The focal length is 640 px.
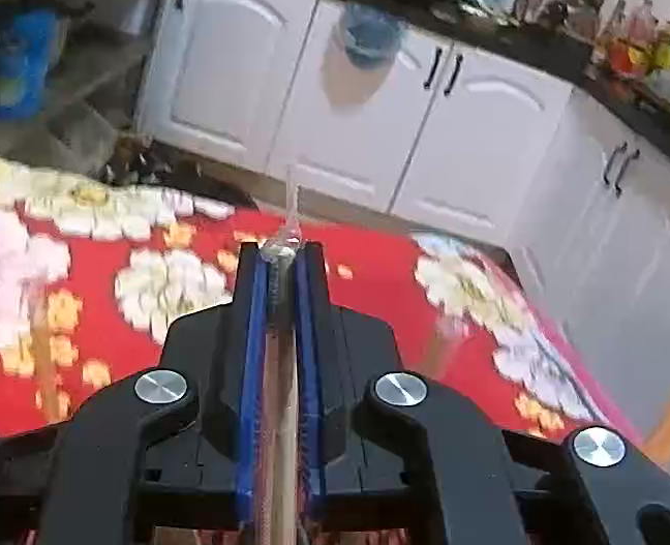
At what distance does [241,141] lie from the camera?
1904 millimetres

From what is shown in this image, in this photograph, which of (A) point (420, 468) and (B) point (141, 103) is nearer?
(A) point (420, 468)

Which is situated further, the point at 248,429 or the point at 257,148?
the point at 257,148

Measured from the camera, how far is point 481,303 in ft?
2.36

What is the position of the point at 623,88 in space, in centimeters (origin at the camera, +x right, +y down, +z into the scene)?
(84.9, -48.7, 166.5)

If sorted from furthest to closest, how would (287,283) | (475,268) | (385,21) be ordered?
(385,21), (475,268), (287,283)

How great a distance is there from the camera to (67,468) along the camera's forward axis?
69mm

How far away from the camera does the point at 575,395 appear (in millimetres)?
622

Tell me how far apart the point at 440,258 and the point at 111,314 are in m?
0.41

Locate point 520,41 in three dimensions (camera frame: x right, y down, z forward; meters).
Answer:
(0.585, -0.682, 1.817)

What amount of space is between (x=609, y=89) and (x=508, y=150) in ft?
1.24

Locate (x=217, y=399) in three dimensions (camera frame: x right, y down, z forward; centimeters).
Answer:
(-1.5, 1.7, 8.2)

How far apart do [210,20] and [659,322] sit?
1414 mm

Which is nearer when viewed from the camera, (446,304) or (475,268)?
(446,304)

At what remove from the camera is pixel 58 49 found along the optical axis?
1175mm

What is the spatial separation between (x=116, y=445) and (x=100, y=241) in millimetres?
507

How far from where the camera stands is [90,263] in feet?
1.71

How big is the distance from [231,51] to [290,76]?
187mm

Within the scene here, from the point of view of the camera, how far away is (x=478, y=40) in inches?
67.84

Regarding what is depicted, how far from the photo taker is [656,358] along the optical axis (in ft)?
3.86

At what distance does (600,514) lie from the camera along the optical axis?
0.211ft

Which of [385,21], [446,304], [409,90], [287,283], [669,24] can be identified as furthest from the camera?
[669,24]

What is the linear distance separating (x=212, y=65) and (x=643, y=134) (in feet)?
3.97
